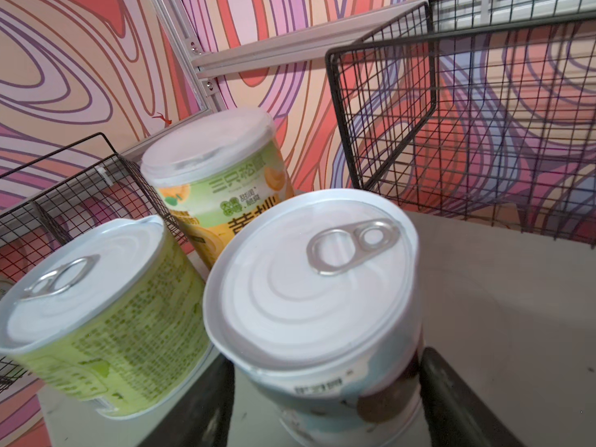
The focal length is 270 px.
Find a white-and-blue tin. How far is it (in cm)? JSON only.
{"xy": [315, 286], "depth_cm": 7.6}
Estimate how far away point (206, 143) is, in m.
0.14
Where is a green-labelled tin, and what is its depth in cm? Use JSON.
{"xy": [109, 323], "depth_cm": 10.8}
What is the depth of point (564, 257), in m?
0.14
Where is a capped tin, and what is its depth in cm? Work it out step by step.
Position in the image: (219, 163)
Opposite edges: (171, 214), (276, 140)
Size in the image = √((276 − 171)² + (214 − 140)²) = 128 px
Actual size ≈ 6.7 cm
Depth = focal length × actual size / size in the image = 270 × 6.7 / 128 = 14.1 cm
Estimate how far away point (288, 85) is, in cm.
43.4
